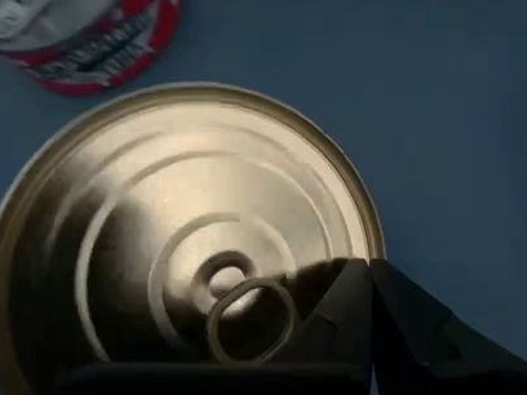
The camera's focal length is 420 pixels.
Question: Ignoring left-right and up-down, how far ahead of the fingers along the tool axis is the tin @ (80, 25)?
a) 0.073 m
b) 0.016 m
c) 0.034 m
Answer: a) 0.073 m

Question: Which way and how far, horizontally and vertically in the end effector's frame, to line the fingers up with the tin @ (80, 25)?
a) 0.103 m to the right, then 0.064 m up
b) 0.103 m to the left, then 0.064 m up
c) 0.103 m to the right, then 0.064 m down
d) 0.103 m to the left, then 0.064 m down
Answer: b) 0.103 m to the left, then 0.064 m up

